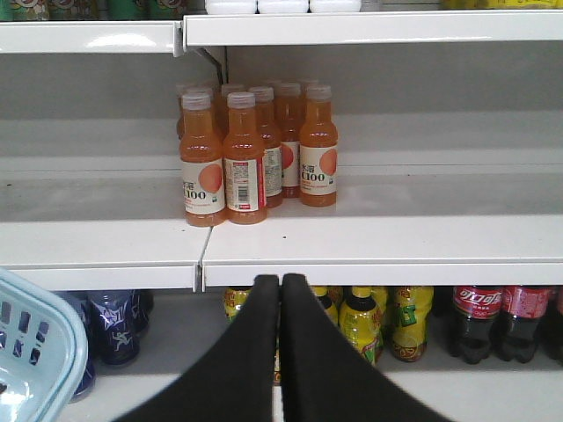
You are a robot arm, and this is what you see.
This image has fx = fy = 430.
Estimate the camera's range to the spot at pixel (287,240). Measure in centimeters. 62.9 centimeters or so.
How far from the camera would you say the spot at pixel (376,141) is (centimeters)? It's about 86.3 centimeters away.
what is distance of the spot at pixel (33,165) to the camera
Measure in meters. That's 0.878 meters.
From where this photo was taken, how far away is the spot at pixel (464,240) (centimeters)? 61.9 centimeters from the camera.
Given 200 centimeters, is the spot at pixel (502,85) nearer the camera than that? yes
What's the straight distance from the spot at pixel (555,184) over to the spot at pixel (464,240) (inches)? Estimated: 13.1 inches.
